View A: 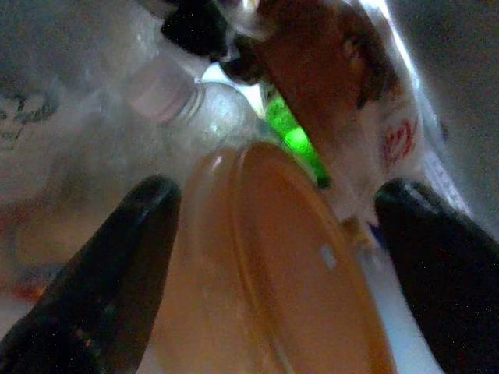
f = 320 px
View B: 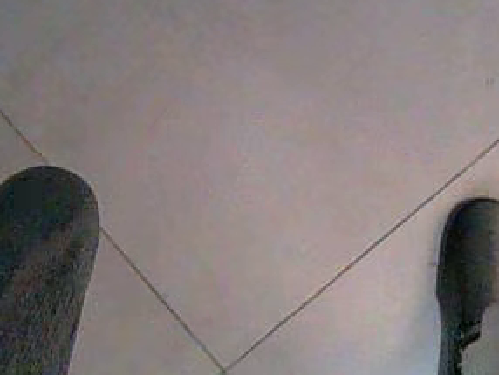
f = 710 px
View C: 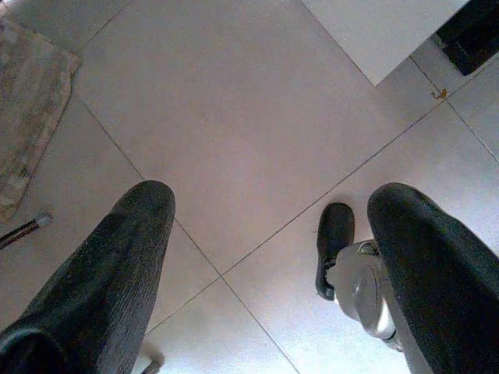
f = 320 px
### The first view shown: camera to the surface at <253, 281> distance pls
That's 10.3 cm.

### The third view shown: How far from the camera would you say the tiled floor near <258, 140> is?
62.4 cm, roughly.

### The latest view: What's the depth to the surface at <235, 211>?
Maybe 63.0 cm.

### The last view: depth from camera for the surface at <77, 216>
Somewhere near 66.4 cm.

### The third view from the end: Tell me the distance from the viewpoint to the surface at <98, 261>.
6.0 cm.

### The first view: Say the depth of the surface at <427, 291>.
7.5 cm or so.

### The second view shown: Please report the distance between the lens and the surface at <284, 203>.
Its depth is about 62.3 cm.

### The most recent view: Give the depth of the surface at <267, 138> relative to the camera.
Close to 62.3 cm.

